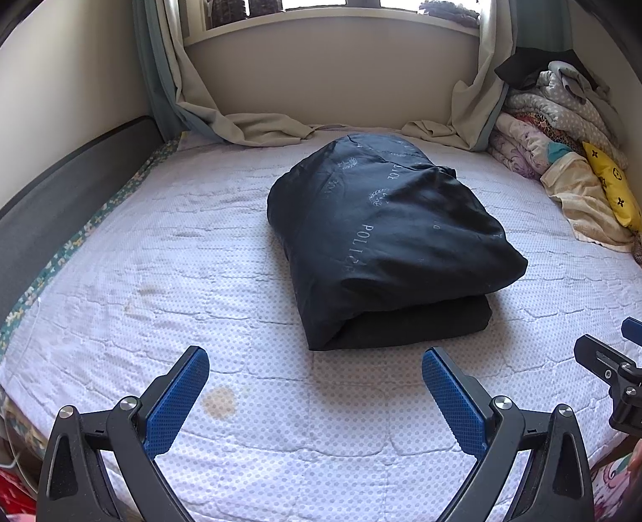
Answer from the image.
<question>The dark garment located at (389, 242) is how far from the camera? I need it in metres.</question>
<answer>The dark garment located at (389, 242) lies at roughly 0.253 m from the camera.</answer>
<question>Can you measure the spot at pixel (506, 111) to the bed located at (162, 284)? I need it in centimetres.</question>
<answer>The bed located at (162, 284) lies at a distance from the spot at pixel (506, 111) of about 117.0 cm.</answer>
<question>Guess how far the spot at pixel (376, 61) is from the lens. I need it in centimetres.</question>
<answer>The distance from the camera to the spot at pixel (376, 61) is 78.3 cm.</answer>
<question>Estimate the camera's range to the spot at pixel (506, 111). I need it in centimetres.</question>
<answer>The camera sees the spot at pixel (506, 111) at a depth of 66.1 cm.</answer>
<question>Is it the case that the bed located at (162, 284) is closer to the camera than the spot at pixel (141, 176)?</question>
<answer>yes</answer>
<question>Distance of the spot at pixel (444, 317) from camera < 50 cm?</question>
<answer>yes</answer>
